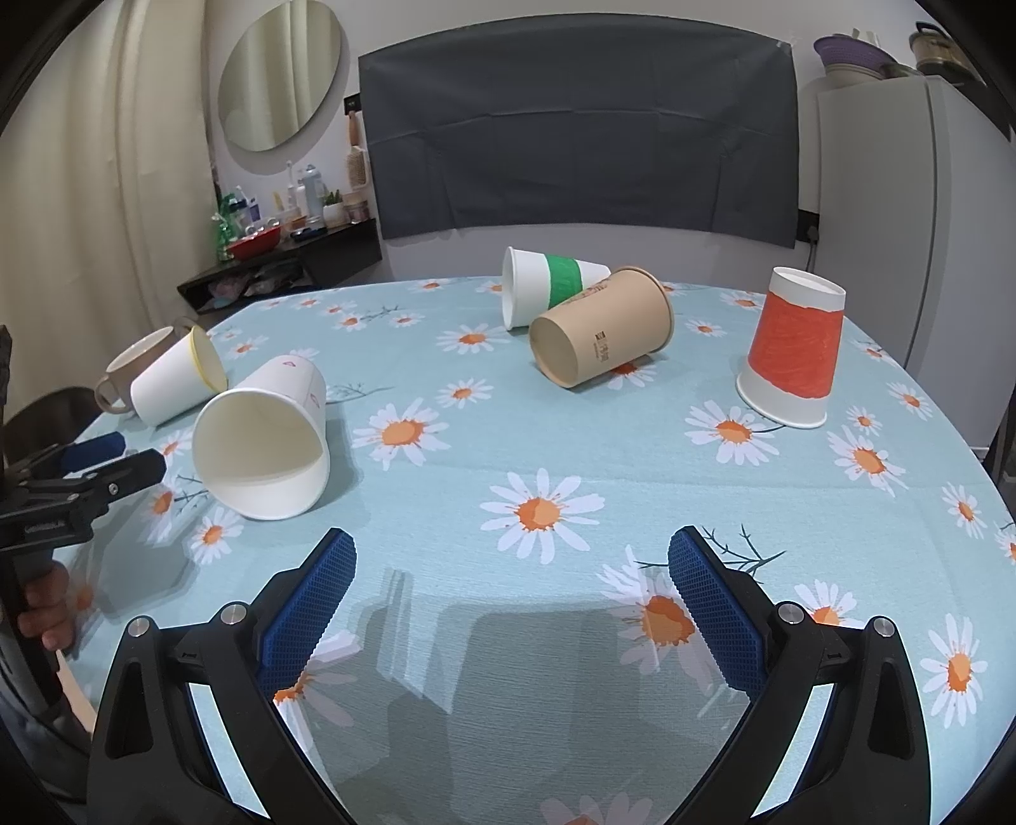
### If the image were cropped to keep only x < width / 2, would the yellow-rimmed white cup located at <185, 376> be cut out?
no

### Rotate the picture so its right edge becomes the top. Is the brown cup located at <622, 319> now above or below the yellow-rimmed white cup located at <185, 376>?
above

